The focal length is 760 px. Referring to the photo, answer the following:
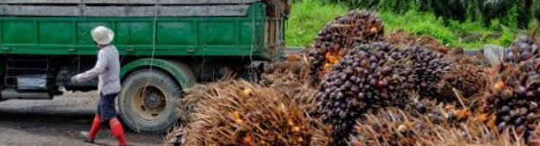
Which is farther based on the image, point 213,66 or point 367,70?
point 213,66

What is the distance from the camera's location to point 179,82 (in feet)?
30.1

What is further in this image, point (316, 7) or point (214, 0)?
point (316, 7)

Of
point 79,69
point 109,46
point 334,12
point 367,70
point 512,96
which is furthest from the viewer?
point 334,12

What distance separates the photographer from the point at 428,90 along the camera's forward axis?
4.00m

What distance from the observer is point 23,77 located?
383 inches

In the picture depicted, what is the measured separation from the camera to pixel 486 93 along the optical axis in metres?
3.30

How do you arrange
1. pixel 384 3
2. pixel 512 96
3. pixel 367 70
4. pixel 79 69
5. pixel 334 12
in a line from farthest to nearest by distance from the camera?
pixel 384 3 → pixel 334 12 → pixel 79 69 → pixel 367 70 → pixel 512 96

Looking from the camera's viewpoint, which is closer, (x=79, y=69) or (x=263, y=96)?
(x=263, y=96)

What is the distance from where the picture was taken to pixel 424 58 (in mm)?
4147

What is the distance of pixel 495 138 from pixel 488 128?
19 centimetres

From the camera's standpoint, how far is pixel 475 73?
4145mm

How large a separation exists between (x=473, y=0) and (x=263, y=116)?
39087 mm

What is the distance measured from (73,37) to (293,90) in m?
5.56

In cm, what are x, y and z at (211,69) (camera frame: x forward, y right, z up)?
(937, -72, 4)

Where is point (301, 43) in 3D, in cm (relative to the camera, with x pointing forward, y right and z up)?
(2018, 85, 79)

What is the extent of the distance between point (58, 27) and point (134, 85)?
3.92ft

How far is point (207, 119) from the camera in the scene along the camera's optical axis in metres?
3.96

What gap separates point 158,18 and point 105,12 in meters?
0.68

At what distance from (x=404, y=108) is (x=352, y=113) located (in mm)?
255

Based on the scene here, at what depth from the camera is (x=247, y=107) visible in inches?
152

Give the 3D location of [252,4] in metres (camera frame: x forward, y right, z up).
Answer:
(8.94, -0.21, 0.81)

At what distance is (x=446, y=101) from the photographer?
12.9 feet
